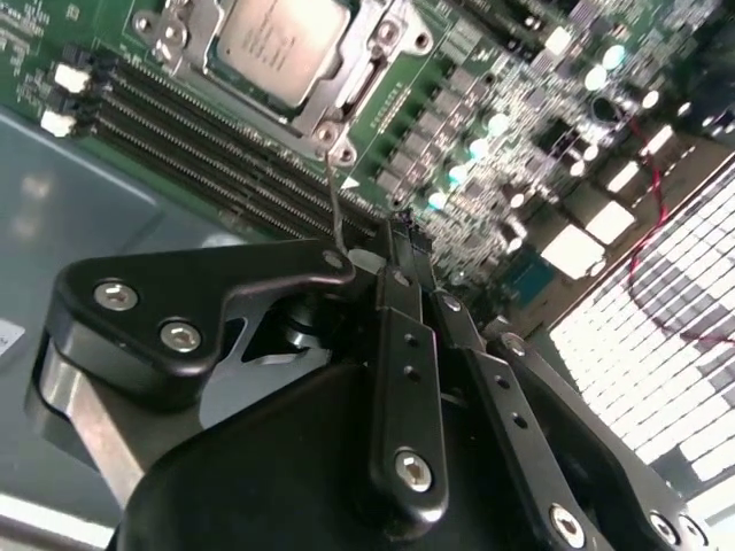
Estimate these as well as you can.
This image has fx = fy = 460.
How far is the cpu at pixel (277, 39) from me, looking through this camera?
Approximately 174mm
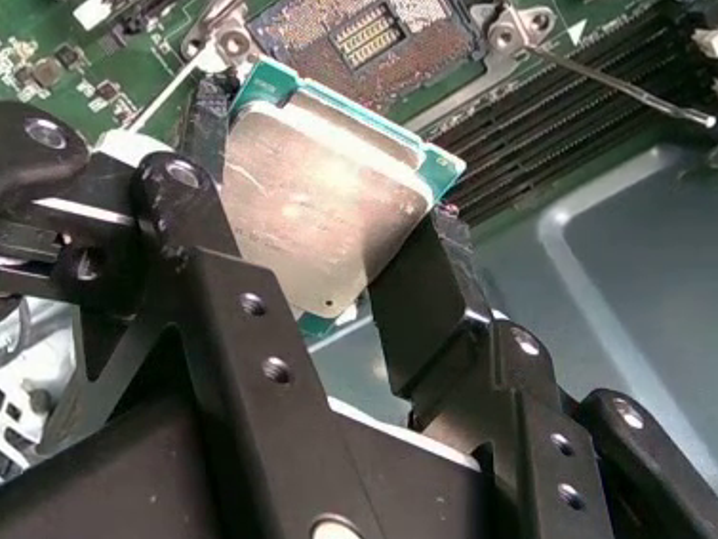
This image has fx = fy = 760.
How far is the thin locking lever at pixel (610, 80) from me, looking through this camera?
Approximately 218mm
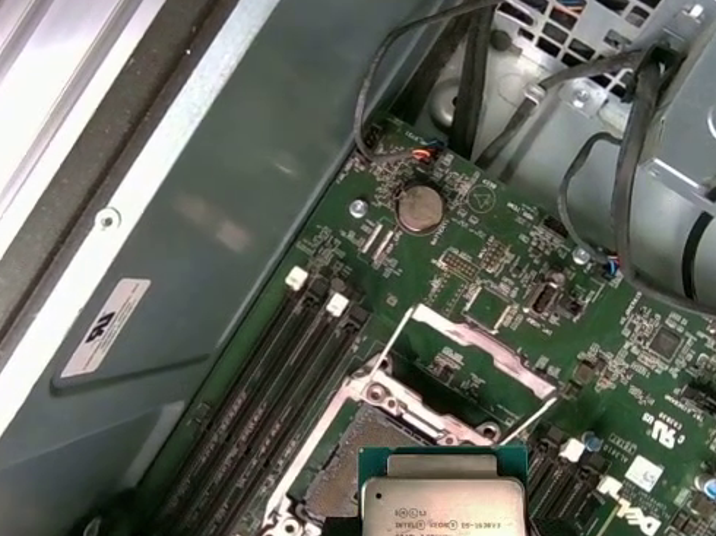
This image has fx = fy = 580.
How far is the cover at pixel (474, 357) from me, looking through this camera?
Approximately 252mm
